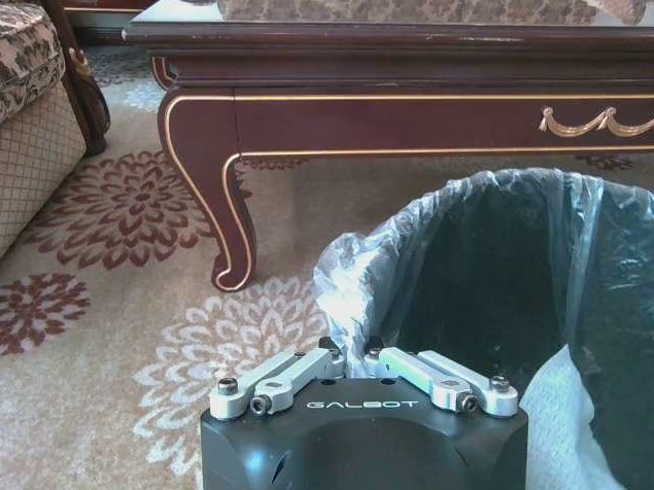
<question>Order the point at column 151, row 88 and the point at column 32, row 163 by distance to the camera: which is closest?</question>
<answer>The point at column 32, row 163.</answer>
<question>Checking: how far is the point at column 393, row 124 from my camera right now?</question>
<answer>66.2cm.</answer>
<question>What's the distance from my viewpoint to the point at column 50, row 382?</question>
<answer>68.6cm.</answer>
<question>Find the real distance, not the image one, between the point at column 50, row 382 and the point at column 393, row 124.</question>
<answer>72.4cm.</answer>
<question>Report the depth value at the point at column 306, row 338.</question>
<answer>77.2cm.</answer>
<question>What's the z-distance of the point at column 406, row 195 from the camera?</question>
<answer>118.0cm.</answer>
